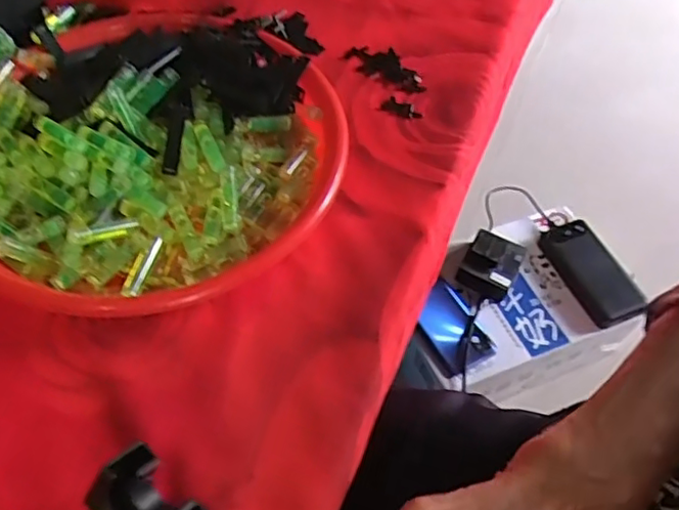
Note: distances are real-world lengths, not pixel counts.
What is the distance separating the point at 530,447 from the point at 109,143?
29.3cm

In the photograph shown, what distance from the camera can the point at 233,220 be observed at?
1.276 feet

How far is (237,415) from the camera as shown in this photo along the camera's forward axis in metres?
0.332

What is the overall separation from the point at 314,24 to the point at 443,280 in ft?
1.425

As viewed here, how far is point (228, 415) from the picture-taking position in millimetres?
331

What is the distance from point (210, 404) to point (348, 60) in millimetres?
292

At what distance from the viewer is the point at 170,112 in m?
0.426

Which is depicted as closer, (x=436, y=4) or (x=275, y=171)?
(x=275, y=171)

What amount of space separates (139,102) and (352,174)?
0.147 meters

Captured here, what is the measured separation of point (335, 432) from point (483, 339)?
1.685 ft

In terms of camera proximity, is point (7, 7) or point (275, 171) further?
point (7, 7)

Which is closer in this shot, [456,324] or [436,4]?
[436,4]

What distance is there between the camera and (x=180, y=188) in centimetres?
40.0

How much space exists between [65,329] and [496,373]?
0.572 m

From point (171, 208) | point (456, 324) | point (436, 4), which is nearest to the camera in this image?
point (171, 208)

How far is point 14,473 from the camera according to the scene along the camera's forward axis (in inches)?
12.49

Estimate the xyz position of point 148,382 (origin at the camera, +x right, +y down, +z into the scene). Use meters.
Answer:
(-0.102, 0.068, 0.342)

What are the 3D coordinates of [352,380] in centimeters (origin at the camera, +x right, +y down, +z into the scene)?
(0.7, 6.7, 34.4)

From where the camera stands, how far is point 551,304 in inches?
33.81

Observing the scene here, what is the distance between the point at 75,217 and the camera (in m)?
0.378

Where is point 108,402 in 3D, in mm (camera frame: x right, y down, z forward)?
(-122, 78, 337)

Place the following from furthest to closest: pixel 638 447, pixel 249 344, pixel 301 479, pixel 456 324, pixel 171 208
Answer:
pixel 456 324 > pixel 171 208 > pixel 249 344 > pixel 301 479 > pixel 638 447

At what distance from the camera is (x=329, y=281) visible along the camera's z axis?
377 mm
